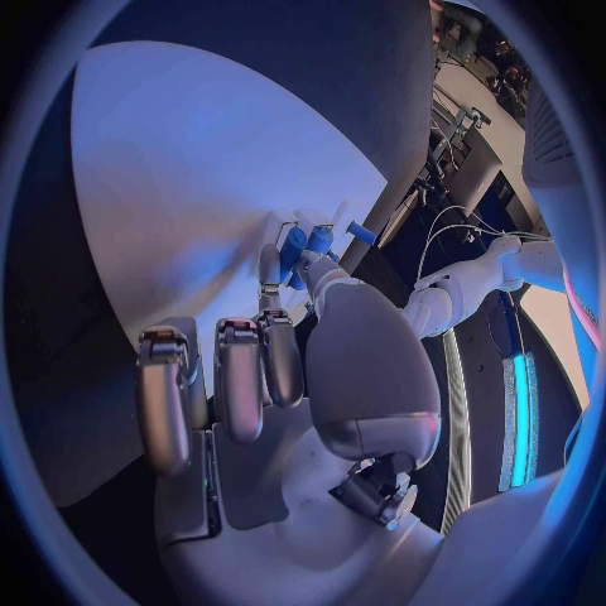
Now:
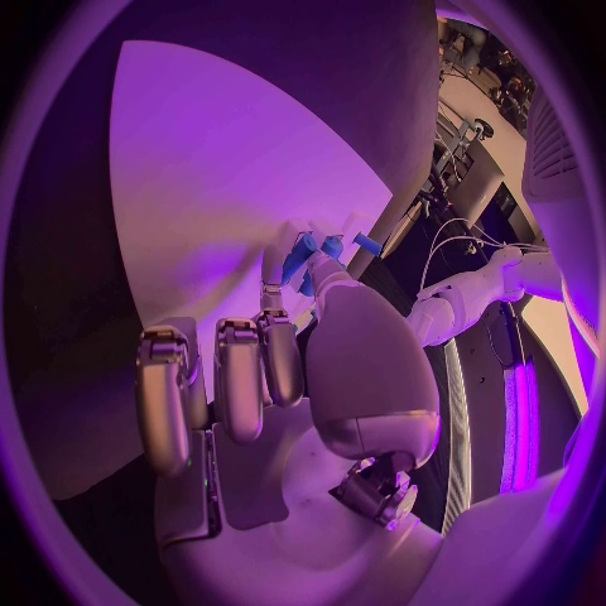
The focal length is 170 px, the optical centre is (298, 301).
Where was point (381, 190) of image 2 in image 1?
[375, 176]
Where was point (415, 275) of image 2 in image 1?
[413, 264]
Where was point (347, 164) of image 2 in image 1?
[337, 151]
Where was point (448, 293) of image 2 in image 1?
[446, 283]
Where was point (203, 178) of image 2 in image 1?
[180, 174]
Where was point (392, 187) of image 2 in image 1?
[386, 174]
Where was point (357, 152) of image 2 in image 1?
[348, 137]
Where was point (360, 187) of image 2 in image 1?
[352, 174]
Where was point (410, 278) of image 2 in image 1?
[407, 267]
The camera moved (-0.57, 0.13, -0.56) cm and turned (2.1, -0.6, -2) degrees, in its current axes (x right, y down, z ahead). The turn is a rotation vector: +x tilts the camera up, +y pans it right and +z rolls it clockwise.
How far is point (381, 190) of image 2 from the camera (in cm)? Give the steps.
In image 1: (375, 176)
Lens distortion: too large to triangulate
Estimated depth ≈ 23.3 cm
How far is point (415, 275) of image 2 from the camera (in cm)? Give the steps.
In image 1: (413, 264)
Lens distortion: too large to triangulate
Estimated depth ≈ 194.1 cm
